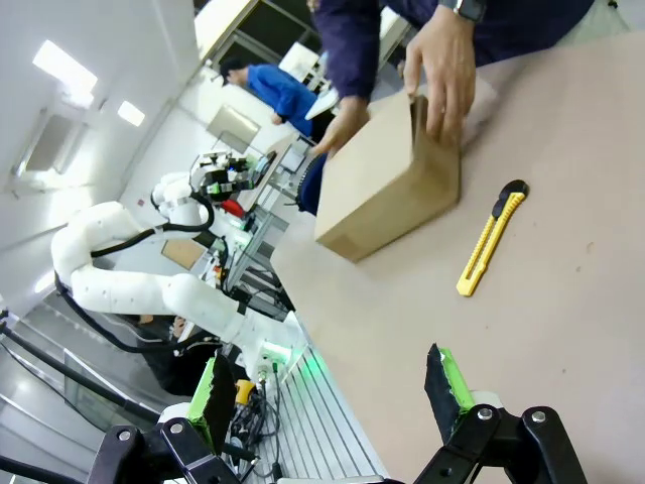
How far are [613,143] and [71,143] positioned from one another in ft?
12.263

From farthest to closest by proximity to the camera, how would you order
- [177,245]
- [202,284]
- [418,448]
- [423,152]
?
[177,245], [202,284], [423,152], [418,448]

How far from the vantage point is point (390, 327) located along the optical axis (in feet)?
1.537

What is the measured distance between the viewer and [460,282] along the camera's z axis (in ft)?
1.258

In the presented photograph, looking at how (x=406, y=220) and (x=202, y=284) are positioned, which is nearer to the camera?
(x=406, y=220)

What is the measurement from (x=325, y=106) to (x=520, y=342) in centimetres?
180.9

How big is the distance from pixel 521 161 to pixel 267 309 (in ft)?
7.489

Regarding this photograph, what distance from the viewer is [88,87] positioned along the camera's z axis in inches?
97.88

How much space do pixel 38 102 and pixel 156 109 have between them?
3294mm

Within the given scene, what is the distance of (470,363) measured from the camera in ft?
1.065

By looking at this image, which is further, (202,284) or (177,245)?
(177,245)

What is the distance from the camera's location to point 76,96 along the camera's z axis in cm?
237.2

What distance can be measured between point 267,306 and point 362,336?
82.65 inches

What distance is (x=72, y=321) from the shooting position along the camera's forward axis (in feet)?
12.004

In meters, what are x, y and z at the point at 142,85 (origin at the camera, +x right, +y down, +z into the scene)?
(-2.175, -1.995, 3.753)

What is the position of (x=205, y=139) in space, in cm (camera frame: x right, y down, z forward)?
(-199.3, -187.6, 580.9)

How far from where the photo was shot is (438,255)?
453mm

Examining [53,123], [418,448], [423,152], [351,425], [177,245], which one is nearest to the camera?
[418,448]

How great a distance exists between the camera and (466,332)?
35.1cm

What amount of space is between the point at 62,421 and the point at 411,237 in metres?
3.372

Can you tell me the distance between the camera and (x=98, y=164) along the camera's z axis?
382.6cm

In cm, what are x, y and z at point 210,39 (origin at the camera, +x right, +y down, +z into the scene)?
(-190.0, -354.2, 527.9)

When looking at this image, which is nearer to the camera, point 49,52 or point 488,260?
point 488,260
